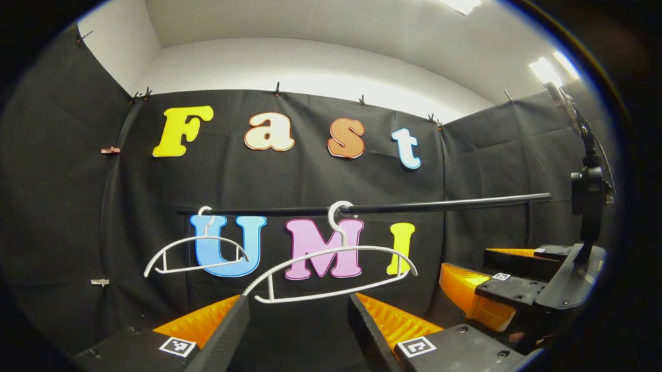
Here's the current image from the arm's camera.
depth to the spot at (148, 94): 30.6in
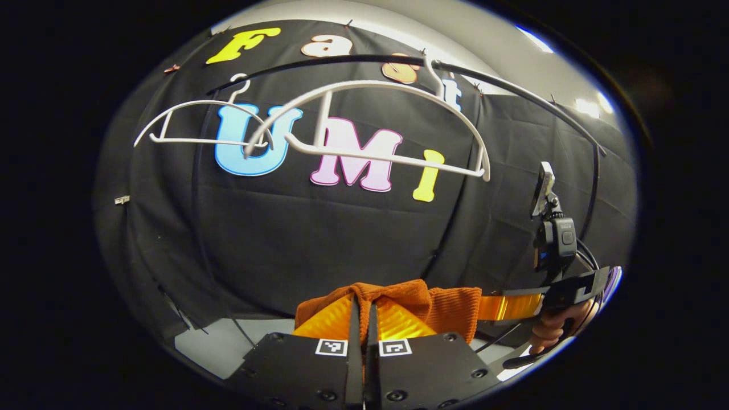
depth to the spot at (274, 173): 22.6in
